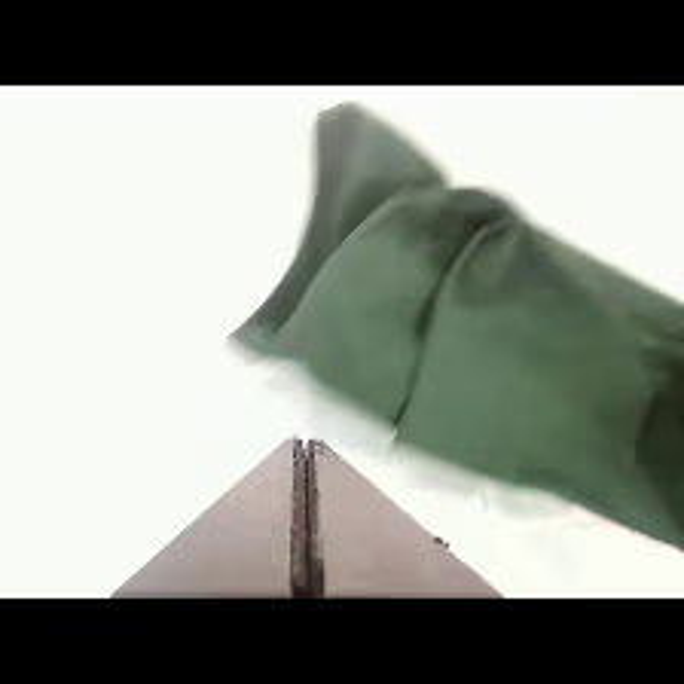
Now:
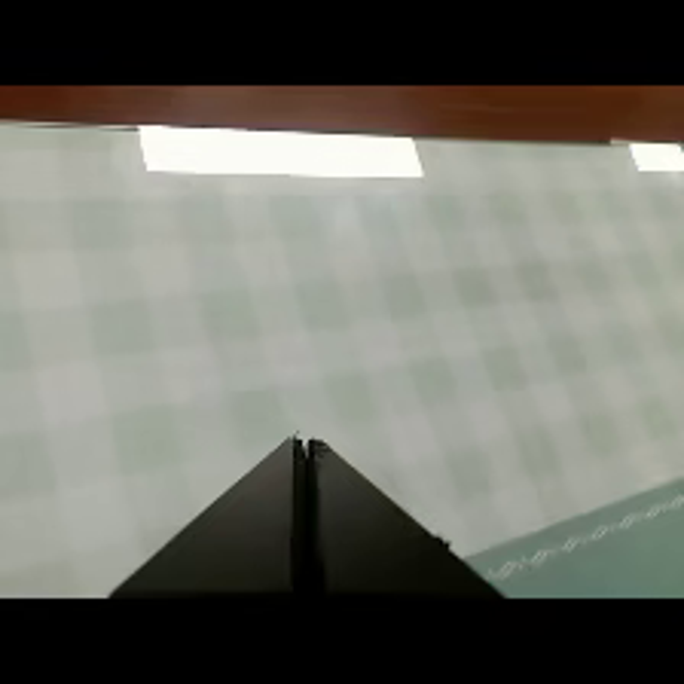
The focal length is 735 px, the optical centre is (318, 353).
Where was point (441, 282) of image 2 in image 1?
out of view
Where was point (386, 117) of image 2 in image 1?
out of view
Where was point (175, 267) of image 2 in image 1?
out of view
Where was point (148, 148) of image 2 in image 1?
out of view
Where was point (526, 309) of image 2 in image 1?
out of view
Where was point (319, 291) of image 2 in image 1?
out of view
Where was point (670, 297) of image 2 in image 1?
out of view
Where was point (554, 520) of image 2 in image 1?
out of view
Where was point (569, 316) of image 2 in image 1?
out of view
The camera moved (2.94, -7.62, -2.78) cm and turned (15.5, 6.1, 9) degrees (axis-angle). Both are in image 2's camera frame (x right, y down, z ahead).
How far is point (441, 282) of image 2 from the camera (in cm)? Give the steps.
In image 1: out of view, so can't triangulate
Estimated depth ≈ 61.3 cm
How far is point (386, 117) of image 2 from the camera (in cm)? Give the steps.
In image 1: out of view, so can't triangulate
Estimated depth ≈ 64.9 cm
